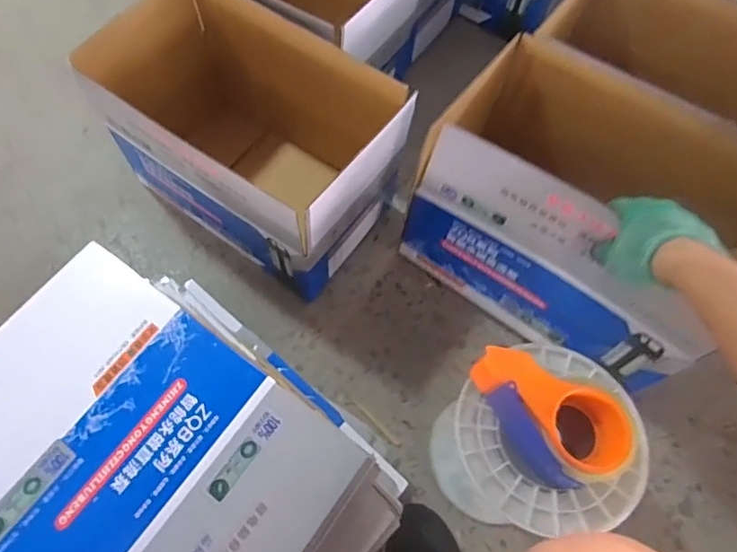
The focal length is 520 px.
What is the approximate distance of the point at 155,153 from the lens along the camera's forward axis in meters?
0.698

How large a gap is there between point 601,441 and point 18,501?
0.572 m

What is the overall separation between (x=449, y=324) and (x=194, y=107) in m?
0.550

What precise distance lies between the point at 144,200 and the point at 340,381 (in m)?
0.469

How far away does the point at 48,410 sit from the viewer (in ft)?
1.964

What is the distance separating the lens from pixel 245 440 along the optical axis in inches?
20.12

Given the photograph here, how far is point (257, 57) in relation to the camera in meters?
0.770

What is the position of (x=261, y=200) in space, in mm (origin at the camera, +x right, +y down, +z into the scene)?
(-128, -90, 605)

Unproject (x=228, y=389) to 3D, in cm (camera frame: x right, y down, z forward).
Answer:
(-14.6, 11.8, 52.9)

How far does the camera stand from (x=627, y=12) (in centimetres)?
81.2

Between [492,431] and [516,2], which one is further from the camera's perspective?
[516,2]

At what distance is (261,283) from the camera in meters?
0.839

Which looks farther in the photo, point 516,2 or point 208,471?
point 516,2

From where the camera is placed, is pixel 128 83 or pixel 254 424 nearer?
pixel 254 424

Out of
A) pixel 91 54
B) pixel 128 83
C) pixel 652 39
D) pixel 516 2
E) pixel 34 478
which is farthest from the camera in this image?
pixel 516 2

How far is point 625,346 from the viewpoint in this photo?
0.708 m

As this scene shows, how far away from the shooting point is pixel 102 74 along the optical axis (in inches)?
27.46

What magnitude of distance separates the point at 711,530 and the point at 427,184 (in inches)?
23.42

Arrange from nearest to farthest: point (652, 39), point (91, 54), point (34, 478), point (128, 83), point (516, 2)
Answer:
1. point (34, 478)
2. point (91, 54)
3. point (128, 83)
4. point (652, 39)
5. point (516, 2)

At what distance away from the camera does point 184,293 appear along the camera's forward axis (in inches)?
26.62

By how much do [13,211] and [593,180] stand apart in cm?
94.6

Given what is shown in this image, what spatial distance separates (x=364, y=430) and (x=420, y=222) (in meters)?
0.307

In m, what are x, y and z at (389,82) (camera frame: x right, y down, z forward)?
(0.025, -0.246, 0.659)
